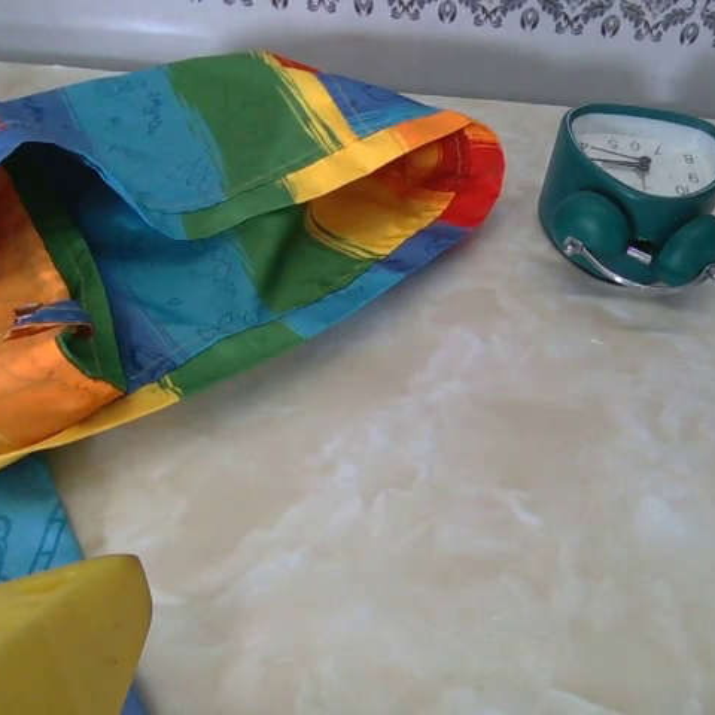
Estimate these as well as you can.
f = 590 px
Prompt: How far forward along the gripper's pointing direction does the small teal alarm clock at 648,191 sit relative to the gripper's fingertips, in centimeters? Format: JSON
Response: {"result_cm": 20.7}

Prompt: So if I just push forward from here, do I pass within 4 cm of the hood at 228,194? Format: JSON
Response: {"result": false}

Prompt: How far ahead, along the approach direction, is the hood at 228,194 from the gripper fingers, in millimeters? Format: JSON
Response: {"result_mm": 221}

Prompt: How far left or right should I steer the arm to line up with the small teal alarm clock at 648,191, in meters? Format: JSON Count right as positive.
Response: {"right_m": 0.098}

